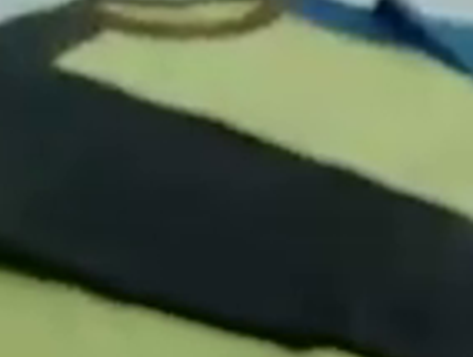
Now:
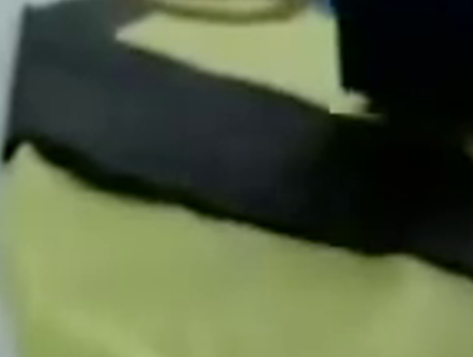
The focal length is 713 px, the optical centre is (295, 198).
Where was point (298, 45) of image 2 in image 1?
[265, 62]
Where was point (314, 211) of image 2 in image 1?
[236, 291]
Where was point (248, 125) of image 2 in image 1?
[181, 174]
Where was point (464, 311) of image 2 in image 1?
out of view
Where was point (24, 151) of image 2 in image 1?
out of view
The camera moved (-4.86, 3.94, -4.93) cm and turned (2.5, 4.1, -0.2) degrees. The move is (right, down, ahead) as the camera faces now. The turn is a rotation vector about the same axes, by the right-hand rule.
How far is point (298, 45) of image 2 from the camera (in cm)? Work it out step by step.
Same point in image 1: (265, 62)
Lens distortion: small
With the camera's turn undone = (265, 62) rotated by (-2.5, -4.1, 0.2) degrees = (214, 93)
Parallax in x = 214 − 298 = -84 px
Pixels from centre = 214 − 295 = -81 px
Depth = (focal length × move right − pixels from centre × move ahead) ÷ parallax = (713 × (-4.86) − (-81) × (-4.93)) ÷ (-84) = (-3465.18 − 399.33) ÷ (-84) = -3864.51 ÷ (-84) = 46.0 cm
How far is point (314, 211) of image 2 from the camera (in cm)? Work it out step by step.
Same point in image 1: (236, 291)
Lens distortion: small
With the camera's turn undone = (236, 291) rotated by (-2.5, -4.1, 0.2) degrees = (183, 323)
Parallax in x = 183 − 314 = -131 px
Pixels from centre = 183 − 295 = -112 px
Depth = (focal length × move right − pixels from centre × move ahead) ÷ parallax = (713 × (-4.86) − (-112) × (-4.93)) ÷ (-131) = (-3465.18 − 552.16) ÷ (-131) = -4017.34 ÷ (-131) = 30.7 cm
